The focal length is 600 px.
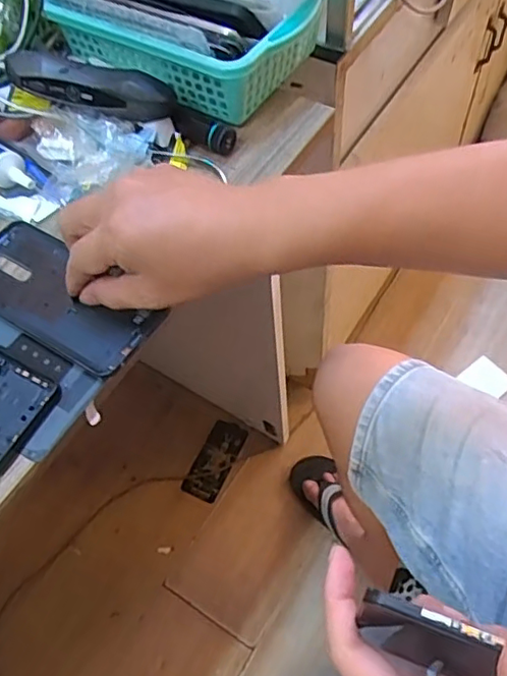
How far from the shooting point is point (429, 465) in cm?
54.2

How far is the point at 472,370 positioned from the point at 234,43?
890 millimetres

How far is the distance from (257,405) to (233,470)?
0.455 feet

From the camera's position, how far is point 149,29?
479 millimetres

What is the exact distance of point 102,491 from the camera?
111.0 centimetres

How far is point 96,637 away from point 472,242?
0.943m

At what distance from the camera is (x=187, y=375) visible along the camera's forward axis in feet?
3.875

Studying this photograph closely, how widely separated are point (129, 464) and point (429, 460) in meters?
0.719

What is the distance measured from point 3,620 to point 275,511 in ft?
1.657

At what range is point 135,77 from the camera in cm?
49.0

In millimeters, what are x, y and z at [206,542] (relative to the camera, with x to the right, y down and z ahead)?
(-85, 368, 1077)

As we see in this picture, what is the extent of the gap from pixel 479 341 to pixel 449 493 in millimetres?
786

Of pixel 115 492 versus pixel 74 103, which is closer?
pixel 74 103

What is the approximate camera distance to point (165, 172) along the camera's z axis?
387 millimetres

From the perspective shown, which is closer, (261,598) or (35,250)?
(35,250)

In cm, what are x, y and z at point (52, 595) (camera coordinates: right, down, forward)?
(-35.3, 45.1, 104.2)

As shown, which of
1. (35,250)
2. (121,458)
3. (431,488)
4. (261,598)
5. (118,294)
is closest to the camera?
(118,294)

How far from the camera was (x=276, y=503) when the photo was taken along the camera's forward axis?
108.7 centimetres

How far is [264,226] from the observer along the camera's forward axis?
361 mm

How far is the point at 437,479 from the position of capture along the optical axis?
0.537 metres

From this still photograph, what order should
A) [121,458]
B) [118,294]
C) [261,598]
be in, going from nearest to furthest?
1. [118,294]
2. [261,598]
3. [121,458]

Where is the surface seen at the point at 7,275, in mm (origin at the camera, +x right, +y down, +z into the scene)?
(-188, -48, 458)

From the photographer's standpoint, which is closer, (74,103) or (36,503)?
(74,103)
